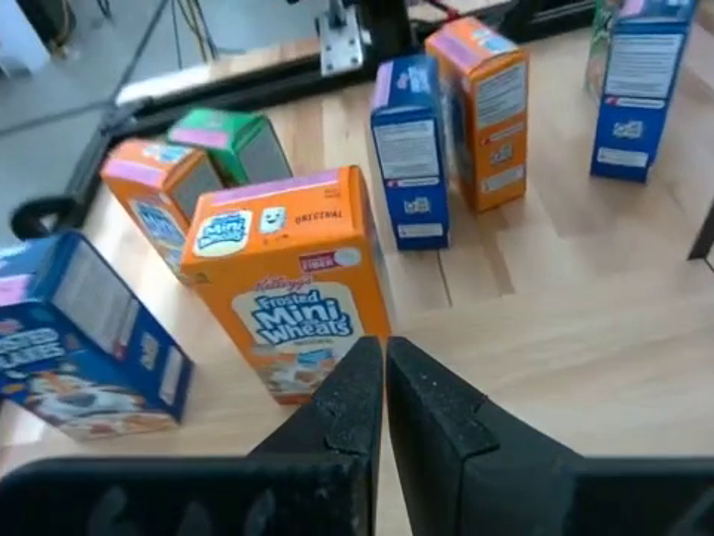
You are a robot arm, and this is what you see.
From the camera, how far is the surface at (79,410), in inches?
9.8
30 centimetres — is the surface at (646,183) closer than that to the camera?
no
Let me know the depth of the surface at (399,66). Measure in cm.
32.4
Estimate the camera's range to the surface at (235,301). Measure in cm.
19.3
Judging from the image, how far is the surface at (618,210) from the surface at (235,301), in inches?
11.9
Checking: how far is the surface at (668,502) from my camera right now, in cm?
3.6
